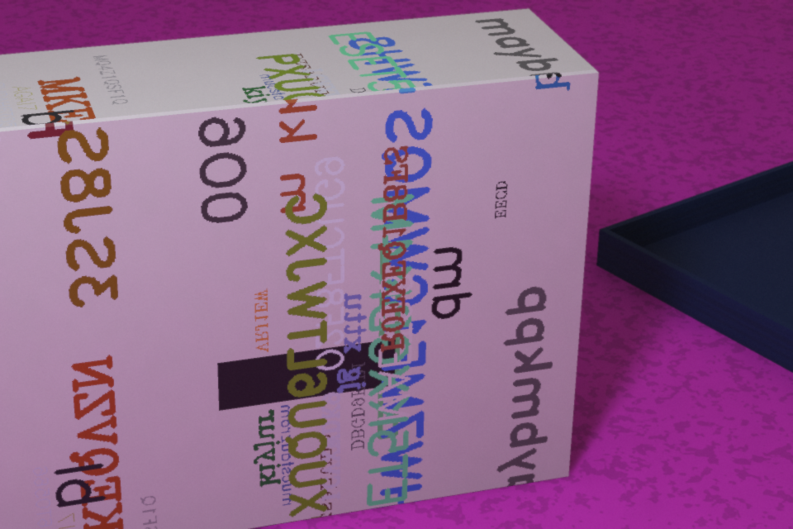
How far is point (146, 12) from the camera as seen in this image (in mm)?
1056

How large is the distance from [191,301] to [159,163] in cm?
4.9

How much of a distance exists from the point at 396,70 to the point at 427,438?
13.0 centimetres

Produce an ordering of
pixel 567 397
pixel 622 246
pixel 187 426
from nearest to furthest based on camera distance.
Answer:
pixel 187 426
pixel 567 397
pixel 622 246

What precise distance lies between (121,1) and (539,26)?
533 millimetres

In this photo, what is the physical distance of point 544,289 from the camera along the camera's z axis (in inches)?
23.20

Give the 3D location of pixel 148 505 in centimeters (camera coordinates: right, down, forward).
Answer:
(-8.2, 7.9, 58.1)

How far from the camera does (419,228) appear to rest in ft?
1.851

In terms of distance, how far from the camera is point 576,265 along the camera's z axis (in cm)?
58.9

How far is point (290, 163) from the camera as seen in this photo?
1.773ft

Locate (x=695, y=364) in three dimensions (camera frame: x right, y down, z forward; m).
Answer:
(0.119, 0.040, 0.701)

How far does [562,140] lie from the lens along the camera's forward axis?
565mm

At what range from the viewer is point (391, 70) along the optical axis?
21.82 inches

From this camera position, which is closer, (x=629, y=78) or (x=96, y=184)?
(x=96, y=184)

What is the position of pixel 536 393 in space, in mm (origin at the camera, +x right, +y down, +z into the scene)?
(48, 44, 608)

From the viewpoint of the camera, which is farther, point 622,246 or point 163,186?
point 622,246

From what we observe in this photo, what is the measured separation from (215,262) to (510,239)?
98mm

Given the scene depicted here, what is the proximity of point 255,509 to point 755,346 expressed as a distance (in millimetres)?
229

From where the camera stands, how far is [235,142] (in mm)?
532

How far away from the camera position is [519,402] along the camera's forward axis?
1.993 feet

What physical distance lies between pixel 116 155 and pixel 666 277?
296 millimetres

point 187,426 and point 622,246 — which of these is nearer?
point 187,426

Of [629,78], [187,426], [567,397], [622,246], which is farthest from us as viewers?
[629,78]
